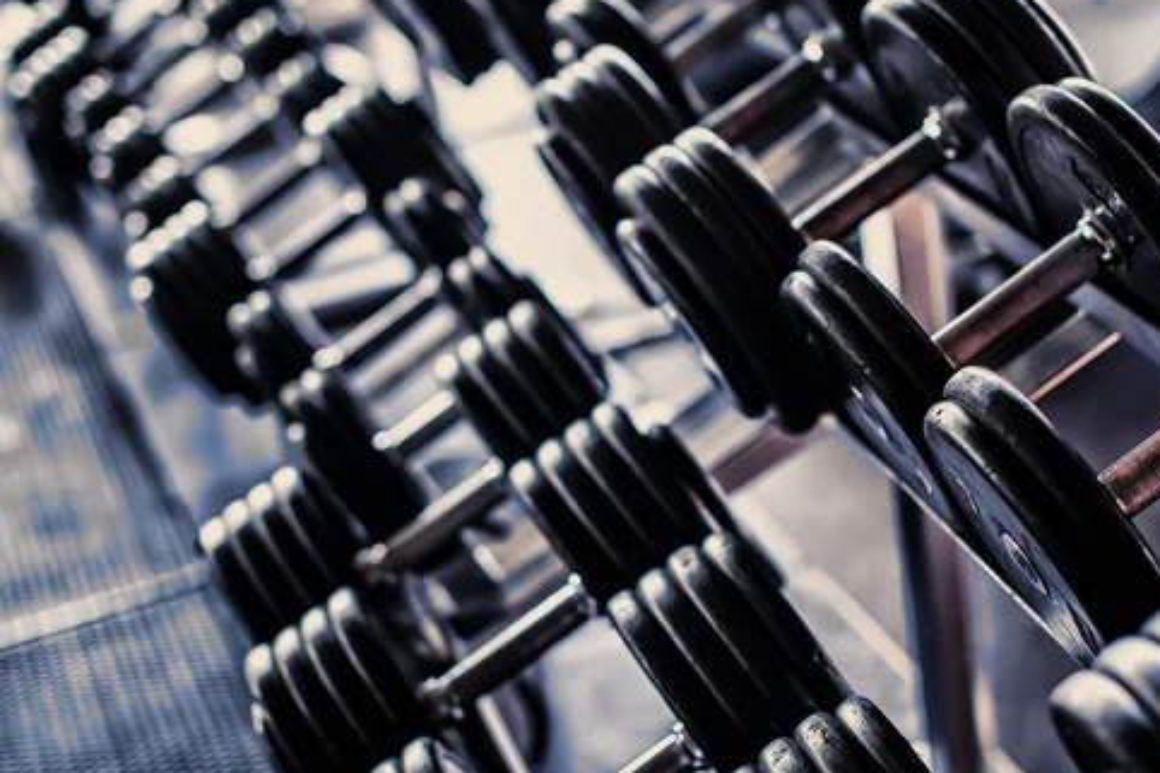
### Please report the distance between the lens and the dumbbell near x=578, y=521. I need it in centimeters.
The depth is 145.3cm.

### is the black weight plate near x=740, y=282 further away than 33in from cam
Yep

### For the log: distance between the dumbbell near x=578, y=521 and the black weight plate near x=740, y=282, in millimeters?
Estimated: 190mm.

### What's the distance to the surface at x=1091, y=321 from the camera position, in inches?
Maybe 57.6in.

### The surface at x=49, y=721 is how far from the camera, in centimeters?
The surface at x=49, y=721 sits about 191.8cm away.

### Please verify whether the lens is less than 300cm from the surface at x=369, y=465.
Yep

